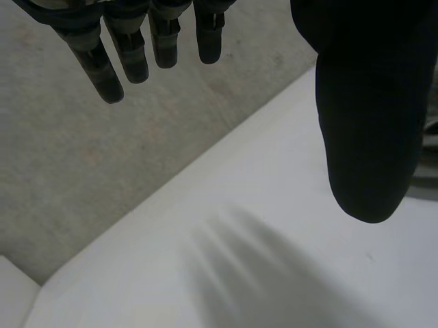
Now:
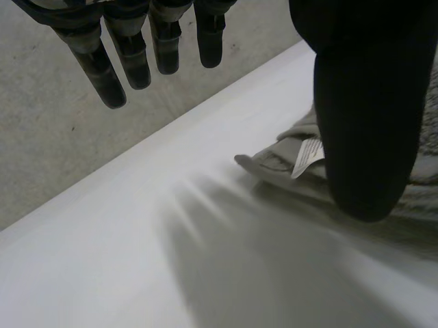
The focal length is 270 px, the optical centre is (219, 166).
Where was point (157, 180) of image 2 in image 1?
[253, 181]
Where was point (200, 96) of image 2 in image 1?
[251, 107]
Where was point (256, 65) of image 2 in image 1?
[299, 75]
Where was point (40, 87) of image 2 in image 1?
[115, 112]
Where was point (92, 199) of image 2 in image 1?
[182, 206]
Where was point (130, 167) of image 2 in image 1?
[207, 175]
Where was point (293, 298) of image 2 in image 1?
out of view
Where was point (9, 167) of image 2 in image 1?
[91, 186]
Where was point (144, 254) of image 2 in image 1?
[289, 235]
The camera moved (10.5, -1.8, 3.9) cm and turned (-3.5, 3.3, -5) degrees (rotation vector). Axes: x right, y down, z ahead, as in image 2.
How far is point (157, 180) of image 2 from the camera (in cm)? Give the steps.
In image 1: (253, 181)
Lens distortion: small
Corrected for the turn = (253, 181) rotated by (3.5, -3.3, 5) degrees = (237, 167)
Shift in x = 237 - 157 = 80 px
Pixels from centre = 237 - 219 = 18 px
Depth = (focal length * move right - pixels from centre * move ahead) / shift = (270 * 10.5 - 18 * 3.9) / 80 = (2835 - 70.2) / 80 = 2764.8 / 80 = 34.6 cm
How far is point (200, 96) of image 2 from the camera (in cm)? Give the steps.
In image 1: (251, 107)
Lens distortion: small
Corrected for the turn = (251, 107) rotated by (3.5, -3.3, 5) degrees = (241, 92)
Shift in x = 241 - 200 = 41 px
Pixels from centre = 241 - 219 = 22 px
Depth = (focal length * move right - pixels from centre * move ahead) / shift = (270 * 10.5 - 22 * 3.9) / 41 = (2835 - 85.8) / 41 = 2749.2 / 41 = 67.1 cm
